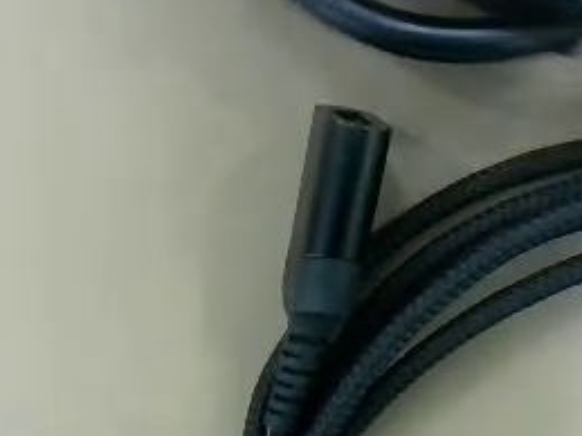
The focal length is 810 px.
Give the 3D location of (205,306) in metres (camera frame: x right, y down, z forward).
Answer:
(-0.016, 0.016, 0.146)

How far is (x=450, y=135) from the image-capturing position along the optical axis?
13.5 cm

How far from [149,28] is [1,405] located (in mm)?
81

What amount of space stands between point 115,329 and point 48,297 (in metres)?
0.015

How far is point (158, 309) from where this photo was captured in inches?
5.81

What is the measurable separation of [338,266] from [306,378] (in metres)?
0.022

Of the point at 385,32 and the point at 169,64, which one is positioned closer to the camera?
the point at 385,32

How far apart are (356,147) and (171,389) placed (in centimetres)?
6.0

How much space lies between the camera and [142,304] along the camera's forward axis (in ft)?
0.485

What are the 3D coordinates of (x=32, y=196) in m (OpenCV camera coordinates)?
(-0.048, -0.005, 0.147)

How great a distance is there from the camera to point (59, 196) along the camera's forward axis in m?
0.146

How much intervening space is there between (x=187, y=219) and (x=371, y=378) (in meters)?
0.043

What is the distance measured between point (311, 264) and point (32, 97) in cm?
6.0

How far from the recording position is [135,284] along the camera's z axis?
0.483 ft

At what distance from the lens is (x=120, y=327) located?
0.149 m

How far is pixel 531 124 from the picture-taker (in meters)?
0.133

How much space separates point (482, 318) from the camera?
0.441ft

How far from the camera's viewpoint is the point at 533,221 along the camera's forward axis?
128 millimetres

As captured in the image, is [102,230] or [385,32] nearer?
[385,32]

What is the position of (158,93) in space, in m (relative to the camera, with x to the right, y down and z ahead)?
(-0.023, -0.022, 0.140)
